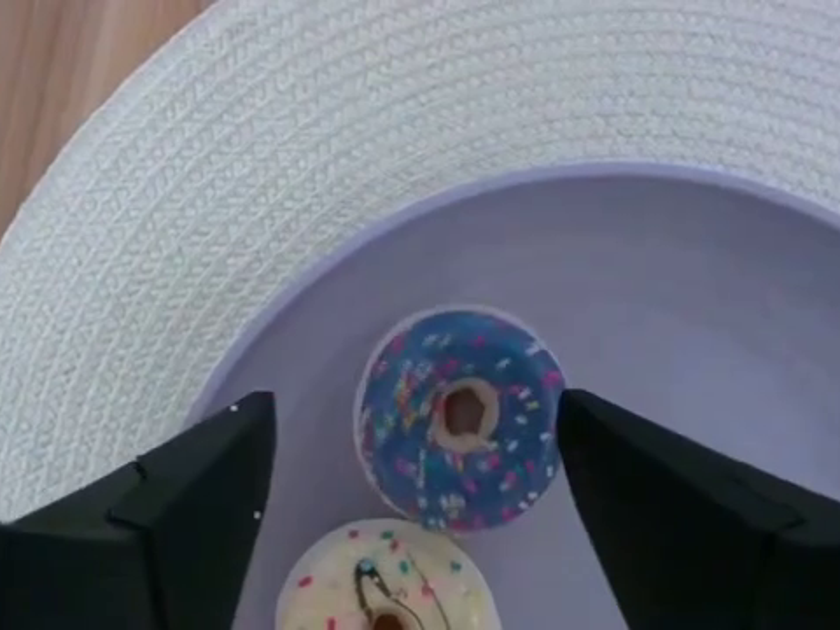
end effector advance needed to reach the purple plate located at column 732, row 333: 1.0 inches.
the white donut located at column 370, row 583 depth value: 4.7 inches.
jaw tips to the blue sprinkled donut located at column 459, row 417 forward along the tool axis: 0.5 inches.
horizontal and vertical fingertip correction for the white donut located at column 370, row 583: 0.4 inches left, 1.5 inches down.
fingertip-to-blue sprinkled donut located at column 459, row 417 lateral offset: 0.4 inches right.
the purple plate in-plane TCP correction: 2.9 inches right, 0.3 inches up.
